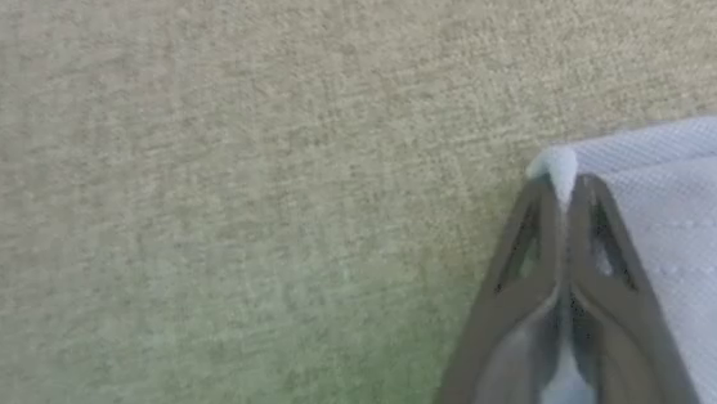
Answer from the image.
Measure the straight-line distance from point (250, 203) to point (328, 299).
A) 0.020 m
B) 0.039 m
A
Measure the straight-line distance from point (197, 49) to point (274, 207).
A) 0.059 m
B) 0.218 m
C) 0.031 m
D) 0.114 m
C
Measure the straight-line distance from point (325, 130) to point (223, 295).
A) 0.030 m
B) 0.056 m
A
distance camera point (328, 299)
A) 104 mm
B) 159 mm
A
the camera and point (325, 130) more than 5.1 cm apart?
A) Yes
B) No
A
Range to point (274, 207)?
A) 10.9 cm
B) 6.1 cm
A
